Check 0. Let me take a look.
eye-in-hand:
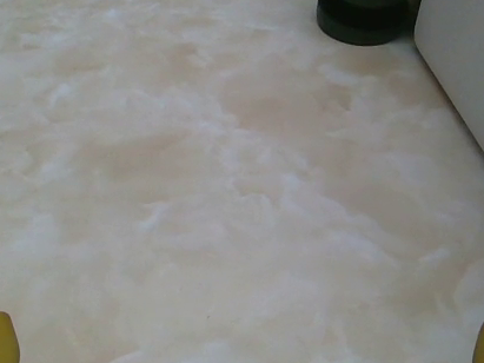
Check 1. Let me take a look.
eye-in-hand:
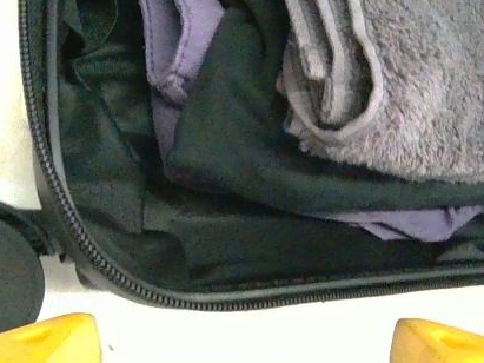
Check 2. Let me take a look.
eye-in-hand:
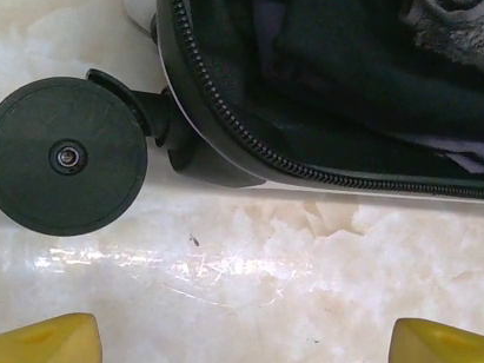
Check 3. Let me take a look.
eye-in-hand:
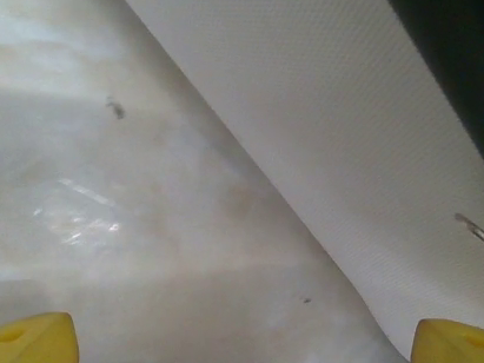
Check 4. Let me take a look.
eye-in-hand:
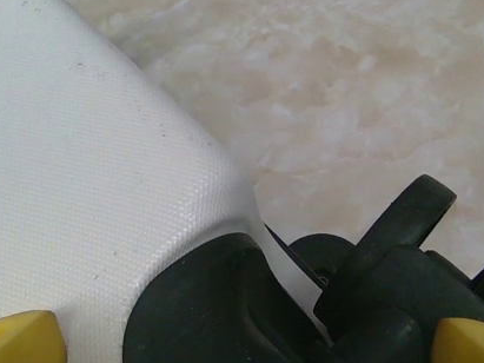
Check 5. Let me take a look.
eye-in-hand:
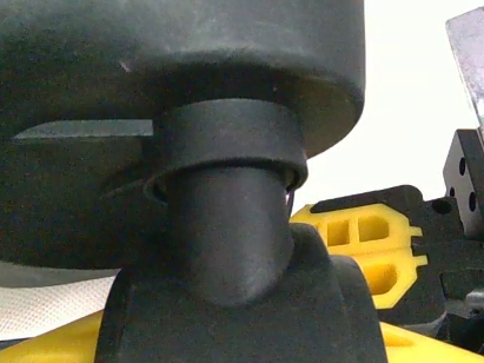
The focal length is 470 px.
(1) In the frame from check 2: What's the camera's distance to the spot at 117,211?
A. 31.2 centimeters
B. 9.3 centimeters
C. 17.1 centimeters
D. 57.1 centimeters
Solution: C.
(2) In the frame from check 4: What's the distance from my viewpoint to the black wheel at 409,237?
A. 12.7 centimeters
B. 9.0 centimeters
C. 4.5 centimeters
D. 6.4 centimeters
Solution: A.
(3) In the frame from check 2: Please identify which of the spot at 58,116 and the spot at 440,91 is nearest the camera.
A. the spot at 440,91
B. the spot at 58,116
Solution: B.
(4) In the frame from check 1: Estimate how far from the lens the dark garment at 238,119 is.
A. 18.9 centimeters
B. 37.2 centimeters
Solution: A.
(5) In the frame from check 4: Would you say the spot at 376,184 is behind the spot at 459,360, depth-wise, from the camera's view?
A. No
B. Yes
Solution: B.
